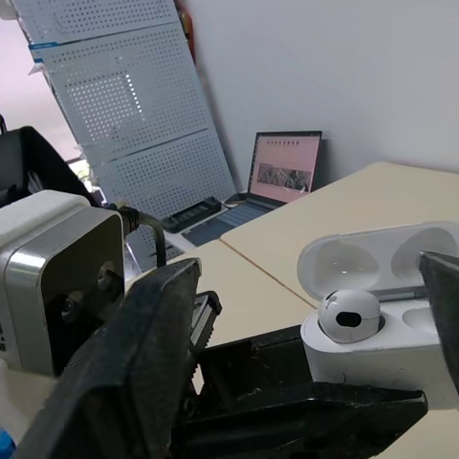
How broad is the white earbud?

approx. 1.7 cm

